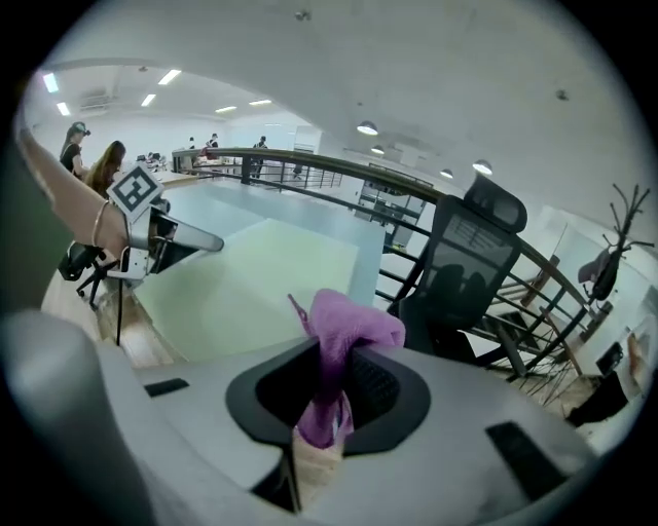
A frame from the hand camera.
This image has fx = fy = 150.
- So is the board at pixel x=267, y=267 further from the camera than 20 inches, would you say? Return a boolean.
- false
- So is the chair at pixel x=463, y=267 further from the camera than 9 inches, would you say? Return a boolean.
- true
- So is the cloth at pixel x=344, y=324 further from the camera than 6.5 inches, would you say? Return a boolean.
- false
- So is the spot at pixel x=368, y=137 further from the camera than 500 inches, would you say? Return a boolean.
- false
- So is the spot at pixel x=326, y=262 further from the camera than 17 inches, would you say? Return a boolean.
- false
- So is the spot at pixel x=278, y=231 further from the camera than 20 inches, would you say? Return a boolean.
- false
